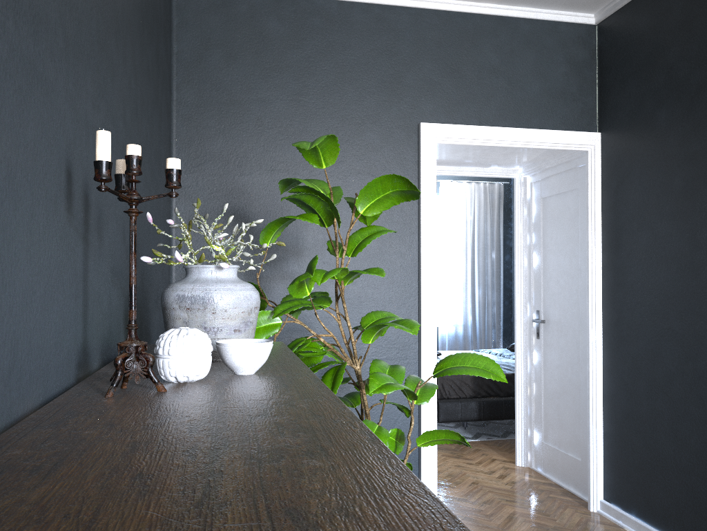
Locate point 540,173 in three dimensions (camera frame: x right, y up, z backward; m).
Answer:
(1.35, 0.73, -4.42)

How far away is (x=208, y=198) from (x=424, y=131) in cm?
126

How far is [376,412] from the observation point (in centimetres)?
343

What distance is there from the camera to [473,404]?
5.38 meters

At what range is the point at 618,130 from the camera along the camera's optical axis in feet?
11.6

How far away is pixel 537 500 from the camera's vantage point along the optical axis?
386 centimetres

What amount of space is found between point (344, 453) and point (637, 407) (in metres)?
3.16

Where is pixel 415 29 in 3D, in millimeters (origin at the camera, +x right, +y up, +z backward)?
(358, 1409, -3512)

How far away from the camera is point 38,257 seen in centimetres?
96

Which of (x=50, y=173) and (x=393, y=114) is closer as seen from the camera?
(x=50, y=173)

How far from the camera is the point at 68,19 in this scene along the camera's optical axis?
1144 mm

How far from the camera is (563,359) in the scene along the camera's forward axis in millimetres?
4164

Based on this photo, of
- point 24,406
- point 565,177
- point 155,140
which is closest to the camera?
point 24,406

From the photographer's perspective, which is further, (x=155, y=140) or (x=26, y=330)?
(x=155, y=140)

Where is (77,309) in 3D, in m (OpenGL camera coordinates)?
(-0.55, -0.07, -1.22)

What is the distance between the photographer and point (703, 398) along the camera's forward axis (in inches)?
114

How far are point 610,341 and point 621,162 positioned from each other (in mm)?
1038

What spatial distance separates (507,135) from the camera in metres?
3.58

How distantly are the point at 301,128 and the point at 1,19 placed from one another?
2.61 metres

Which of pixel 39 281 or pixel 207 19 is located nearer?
pixel 39 281

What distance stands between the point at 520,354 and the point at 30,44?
13.7 ft

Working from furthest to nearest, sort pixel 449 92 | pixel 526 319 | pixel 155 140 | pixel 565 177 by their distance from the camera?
pixel 526 319 > pixel 565 177 > pixel 449 92 > pixel 155 140

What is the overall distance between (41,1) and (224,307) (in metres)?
0.72
